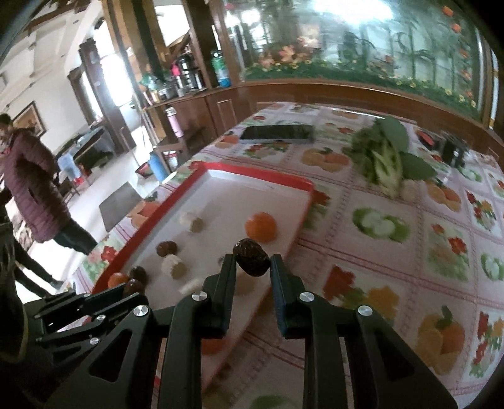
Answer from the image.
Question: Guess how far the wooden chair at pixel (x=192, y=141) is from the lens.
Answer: 1321 mm

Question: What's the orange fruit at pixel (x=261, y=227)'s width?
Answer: 35 mm

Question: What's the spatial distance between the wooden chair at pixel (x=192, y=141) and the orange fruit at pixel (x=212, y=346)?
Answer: 1395 mm

